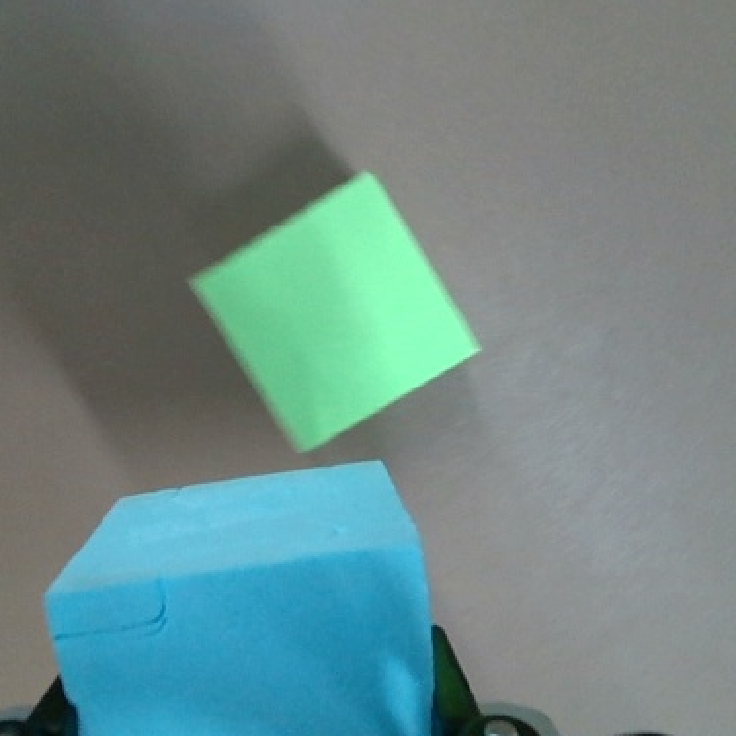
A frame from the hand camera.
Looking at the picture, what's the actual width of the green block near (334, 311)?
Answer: 6.0 centimeters
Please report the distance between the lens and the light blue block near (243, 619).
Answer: 11.5 centimeters
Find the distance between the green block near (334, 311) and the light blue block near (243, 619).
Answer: 11.3 centimeters
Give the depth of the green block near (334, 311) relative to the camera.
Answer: 21.2 centimeters
